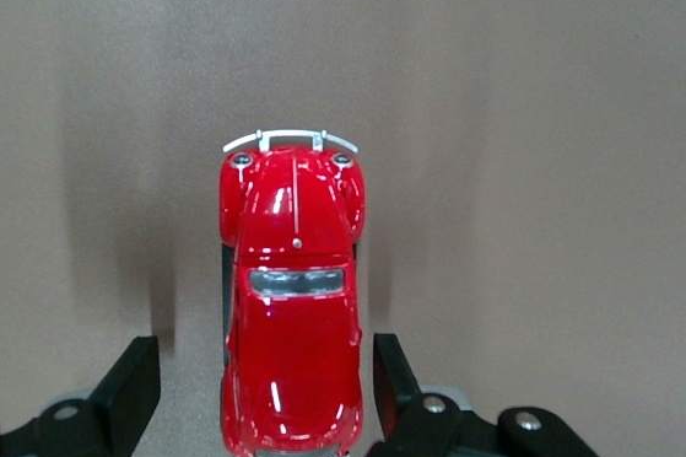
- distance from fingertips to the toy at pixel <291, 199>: 6.5 cm
